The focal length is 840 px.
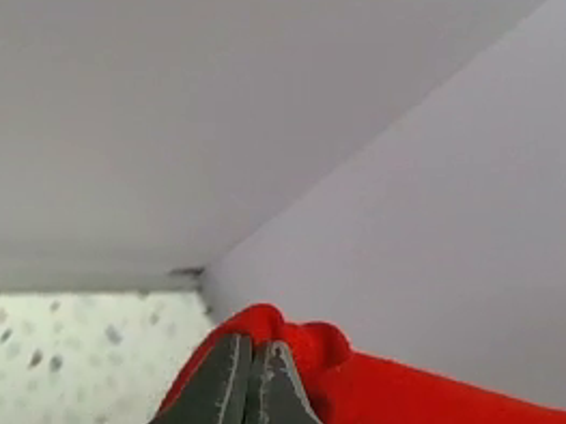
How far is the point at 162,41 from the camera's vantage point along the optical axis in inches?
24.00

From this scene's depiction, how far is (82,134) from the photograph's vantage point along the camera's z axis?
2.178 ft

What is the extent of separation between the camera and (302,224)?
1.000 meters

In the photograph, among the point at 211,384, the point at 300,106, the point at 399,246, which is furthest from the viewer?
the point at 399,246

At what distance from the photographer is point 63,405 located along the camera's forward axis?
0.741 meters

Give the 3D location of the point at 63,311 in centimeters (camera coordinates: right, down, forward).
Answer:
(-21.2, 9.6, 81.3)

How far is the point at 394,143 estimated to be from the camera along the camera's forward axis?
945 mm

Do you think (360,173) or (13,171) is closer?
(13,171)

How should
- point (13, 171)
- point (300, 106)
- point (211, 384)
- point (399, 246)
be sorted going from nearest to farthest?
1. point (211, 384)
2. point (13, 171)
3. point (300, 106)
4. point (399, 246)

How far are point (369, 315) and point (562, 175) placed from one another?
0.859ft

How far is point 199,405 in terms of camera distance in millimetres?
108

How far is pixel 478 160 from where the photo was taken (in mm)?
892

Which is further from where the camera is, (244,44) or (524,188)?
(524,188)

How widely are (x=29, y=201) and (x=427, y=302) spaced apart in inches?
17.09

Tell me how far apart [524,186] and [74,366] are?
0.481m

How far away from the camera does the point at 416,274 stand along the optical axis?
0.920 metres

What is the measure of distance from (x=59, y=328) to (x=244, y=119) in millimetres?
263

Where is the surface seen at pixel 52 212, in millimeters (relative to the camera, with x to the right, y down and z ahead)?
(-205, 0, 749)

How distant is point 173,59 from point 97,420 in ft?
1.117

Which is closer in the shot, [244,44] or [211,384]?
[211,384]

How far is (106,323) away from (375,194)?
32.9cm

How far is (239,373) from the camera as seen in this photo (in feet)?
0.400

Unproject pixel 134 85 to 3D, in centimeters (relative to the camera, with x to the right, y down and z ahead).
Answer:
(-11.3, -9.6, 64.0)
